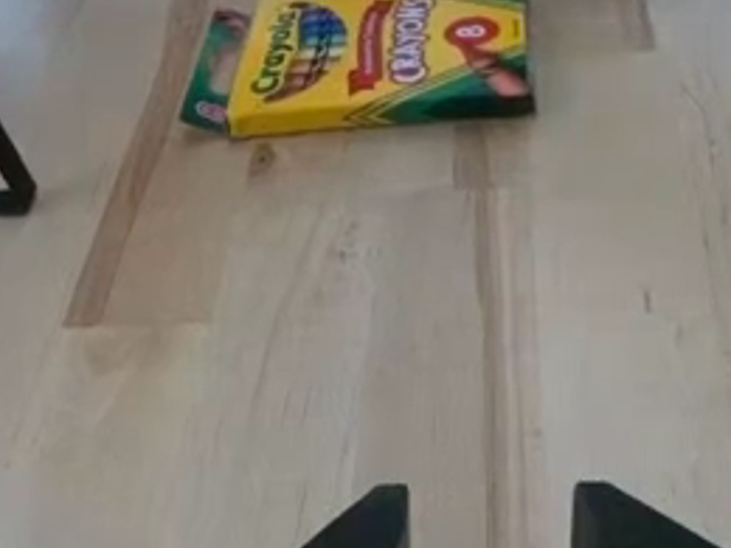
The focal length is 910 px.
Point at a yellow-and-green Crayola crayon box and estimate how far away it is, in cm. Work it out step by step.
Pixel: (372, 54)
Edges: (194, 70), (525, 44)
Size in the image = sqrt((525 - 194)^2 + (70 - 44)^2) = 332 px
True size: about 11.3 cm
Distance from the camera = focal length * true size / size in the image = 910 * 11.3 / 332 = 31.0 cm
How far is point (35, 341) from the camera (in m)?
0.251
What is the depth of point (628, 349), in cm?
22.5
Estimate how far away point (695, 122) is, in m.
0.276
